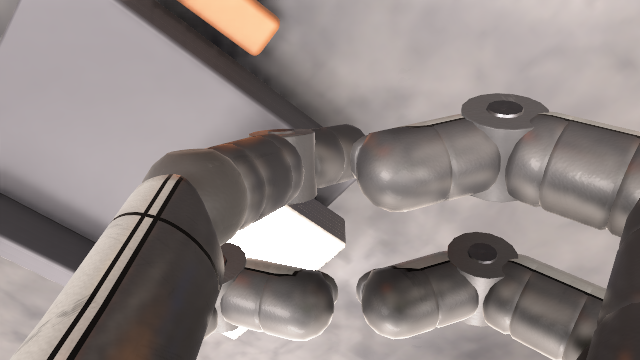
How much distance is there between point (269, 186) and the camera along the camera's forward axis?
0.310ft

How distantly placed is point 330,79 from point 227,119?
0.154ft

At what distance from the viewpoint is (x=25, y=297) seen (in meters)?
0.282

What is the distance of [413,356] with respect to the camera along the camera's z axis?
30.9 centimetres

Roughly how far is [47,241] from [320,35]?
14.8 cm

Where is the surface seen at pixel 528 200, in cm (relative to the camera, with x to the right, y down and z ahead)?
(3.8, 0.4, 8.8)

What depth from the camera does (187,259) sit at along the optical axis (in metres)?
0.065

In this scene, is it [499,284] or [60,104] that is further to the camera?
[60,104]

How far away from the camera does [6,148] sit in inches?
7.77

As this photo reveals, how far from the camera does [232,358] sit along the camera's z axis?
0.313 m

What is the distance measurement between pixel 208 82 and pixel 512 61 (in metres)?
0.123

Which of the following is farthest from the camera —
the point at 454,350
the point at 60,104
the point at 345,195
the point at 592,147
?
the point at 454,350

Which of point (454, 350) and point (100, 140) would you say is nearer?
point (100, 140)

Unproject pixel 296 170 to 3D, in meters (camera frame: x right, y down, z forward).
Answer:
(-0.005, -0.002, 0.105)

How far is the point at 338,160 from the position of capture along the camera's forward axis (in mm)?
120

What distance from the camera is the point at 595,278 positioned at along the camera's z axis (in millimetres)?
266

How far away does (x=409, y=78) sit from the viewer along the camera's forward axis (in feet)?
0.658

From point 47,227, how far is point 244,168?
166 millimetres

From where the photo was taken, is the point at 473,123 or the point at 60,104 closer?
the point at 473,123

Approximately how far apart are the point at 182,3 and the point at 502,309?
15.0 cm

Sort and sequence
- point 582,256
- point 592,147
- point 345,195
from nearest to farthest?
1. point 592,147
2. point 345,195
3. point 582,256

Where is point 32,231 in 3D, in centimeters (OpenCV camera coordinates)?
(-12.5, 2.2, 20.7)

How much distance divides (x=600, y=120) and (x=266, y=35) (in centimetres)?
15.0
